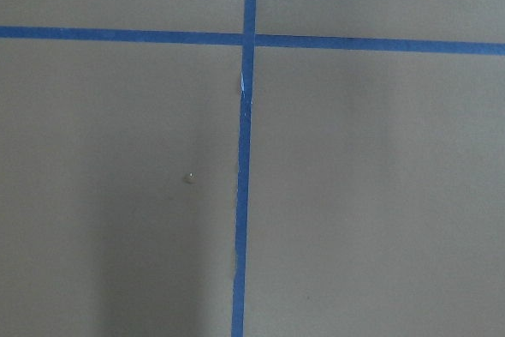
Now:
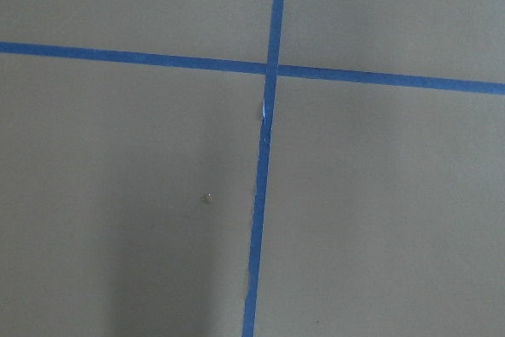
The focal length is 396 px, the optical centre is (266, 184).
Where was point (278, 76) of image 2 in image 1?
[256, 47]
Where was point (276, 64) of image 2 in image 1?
[253, 34]
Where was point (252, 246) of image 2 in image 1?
[237, 225]
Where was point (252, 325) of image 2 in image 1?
[242, 305]
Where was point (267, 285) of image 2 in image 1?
[255, 263]
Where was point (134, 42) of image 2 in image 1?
[103, 18]
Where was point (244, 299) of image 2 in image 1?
[232, 279]
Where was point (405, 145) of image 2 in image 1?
[391, 113]
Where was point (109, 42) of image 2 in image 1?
[75, 19]
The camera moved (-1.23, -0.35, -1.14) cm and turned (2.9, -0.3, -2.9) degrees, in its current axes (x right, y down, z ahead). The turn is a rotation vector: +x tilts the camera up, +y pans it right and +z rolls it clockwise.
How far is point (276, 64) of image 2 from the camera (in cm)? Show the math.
Same point in image 1: (253, 34)
Lens distortion: small
Without the rotation = (253, 34) rotated by (-2.9, 0.3, 2.9) degrees = (262, 56)
Disparity in x = 262 - 276 = -14 px
Pixels from centre = 262 - 266 = -4 px
Depth = (focal length · move right - pixels from centre · move ahead) / disparity = (396 · (-1.23) - (-4) · (-1.14)) / (-14) = (-487.08 - 4.56) / (-14) = -491.64 / (-14) = 35.1 cm
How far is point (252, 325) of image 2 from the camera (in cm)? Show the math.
Same point in image 1: (242, 305)
Lens distortion: small
Without the rotation = (242, 305) rotated by (-2.9, 0.3, 2.9) degrees = (237, 326)
Disparity in x = 237 - 252 = -15 px
Pixels from centre = 237 - 266 = -29 px
Depth = (focal length · move right - pixels from centre · move ahead) / disparity = (396 · (-1.23) - (-29) · (-1.14)) / (-15) = (-487.08 - 33.06) / (-15) = -520.14 / (-15) = 34.7 cm
